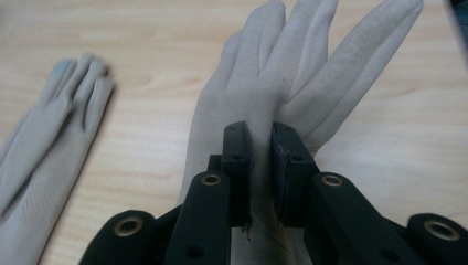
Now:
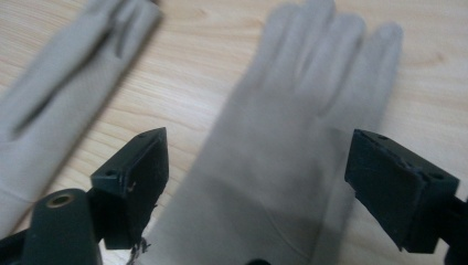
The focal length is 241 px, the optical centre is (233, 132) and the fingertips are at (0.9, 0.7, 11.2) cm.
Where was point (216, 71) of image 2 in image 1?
[171, 124]
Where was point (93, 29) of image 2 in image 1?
[57, 111]
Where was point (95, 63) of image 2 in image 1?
[64, 140]
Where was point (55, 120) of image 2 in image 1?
[39, 196]
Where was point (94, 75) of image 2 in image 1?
[65, 150]
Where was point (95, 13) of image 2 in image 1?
[57, 98]
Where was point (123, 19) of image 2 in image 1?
[82, 97]
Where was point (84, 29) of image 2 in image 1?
[49, 113]
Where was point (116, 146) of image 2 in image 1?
[97, 207]
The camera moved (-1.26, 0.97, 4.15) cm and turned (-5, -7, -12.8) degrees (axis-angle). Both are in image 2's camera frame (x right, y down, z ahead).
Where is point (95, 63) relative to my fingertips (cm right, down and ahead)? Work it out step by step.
Same point in image 1: (64, 140)
Lens distortion: small
Without the rotation = (64, 140) rotated by (5, 7, 12.8) degrees = (108, 87)
Parallax in y = 87 - 63 = 24 px
Pixels from centre = 87 - 132 = -45 px
Depth = (focal length · move down - pixels from centre · move ahead) / parallax = (241 · 0.97 - (-45) · 4.15) / 24 = (233.77 - (-186.75)) / 24 = 420.52 / 24 = 17.5 cm
Right of the camera = (x - centre x) · depth / focal length = (95 - 233) · 17.5 / 241 = -10.0 cm
Down from the camera = (y - centre y) · depth / focal length = (63 - 132) · 17.5 / 241 = -5.0 cm
Offset = (right, down, depth) - fingertips = (-10.0, -5.0, 17.5) - (0.9, 0.7, 11.2) = (-10.9, -5.7, 6.3) cm
Between the fingers? no
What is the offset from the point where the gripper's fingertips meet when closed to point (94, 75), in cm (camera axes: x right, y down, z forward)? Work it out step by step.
Same point in image 1: (65, 150)
Lens distortion: small
Without the rotation = (65, 150) rotated by (5, 7, 12.8) degrees = (107, 97)
Parallax in y = 97 - 75 = 22 px
Pixels from centre = 97 - 132 = -35 px
Depth = (focal length · move down - pixels from centre · move ahead) / parallax = (241 · 0.97 - (-35) · 4.15) / 22 = (233.77 - (-145.25)) / 22 = 379.02 / 22 = 17.2 cm
Right of the camera = (x - centre x) · depth / focal length = (94 - 233) · 17.2 / 241 = -9.9 cm
Down from the camera = (y - centre y) · depth / focal length = (75 - 132) · 17.2 / 241 = -4.1 cm
Offset = (right, down, depth) - fingertips = (-9.9, -4.1, 17.2) - (0.9, 0.7, 11.2) = (-10.8, -4.8, 6.0) cm
Between the fingers? no
